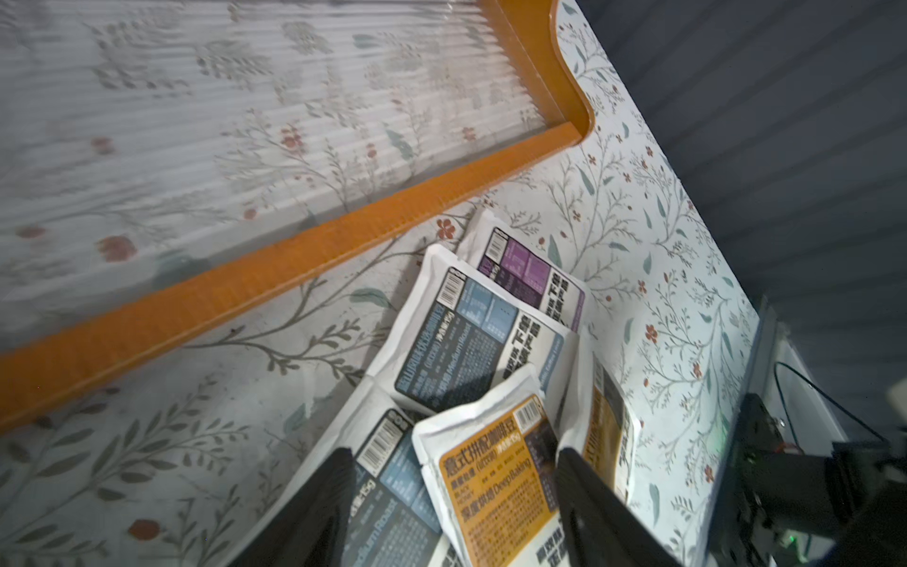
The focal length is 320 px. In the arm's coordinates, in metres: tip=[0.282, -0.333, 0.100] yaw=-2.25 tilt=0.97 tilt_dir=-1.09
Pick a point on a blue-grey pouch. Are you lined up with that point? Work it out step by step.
Blue-grey pouch: at (470, 339)
Where the gripper would land if lowered straight down: (373, 446)
Error right in the image ≈ 0.054 m
Error up in the image ≈ 0.054 m
Image right, in the arm's axes = (cos(yaw), sin(yaw)) = (cos(-2.25), sin(-2.25)) = (-0.628, -0.778)
Image up, in the arm's axes = (-sin(yaw), cos(yaw)) = (0.778, -0.628)
Move = error right · image right + error up · image up = 0.054 · (-0.628, -0.778) + 0.054 · (0.778, -0.628) = (0.008, -0.076) m
New position = tip + move = (0.282, -0.333) + (0.008, -0.076) = (0.290, -0.409) m
Length of the move = √(0.008² + (-0.076)²) = 0.076 m
Lined up (within 0.02 m)? 0.076 ≥ 0.02, so no
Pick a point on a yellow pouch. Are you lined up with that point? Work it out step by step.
Yellow pouch: at (491, 490)
Where the gripper would land if lowered straight down: (373, 446)
Error right in the image ≈ 0.058 m
Error up in the image ≈ -0.020 m
Image right, in the arm's axes = (cos(yaw), sin(yaw)) = (cos(-2.25), sin(-2.25)) = (-0.628, -0.778)
Image up, in the arm's axes = (-sin(yaw), cos(yaw)) = (0.778, -0.628)
Move = error right · image right + error up · image up = 0.058 · (-0.628, -0.778) + (-0.020) · (0.778, -0.628) = (-0.052, -0.033) m
New position = tip + move = (0.282, -0.333) + (-0.052, -0.033) = (0.230, -0.366) m
Length of the move = √((-0.052)² + (-0.033)²) = 0.062 m
Lined up (within 0.02 m)? 0.062 ≥ 0.02, so no
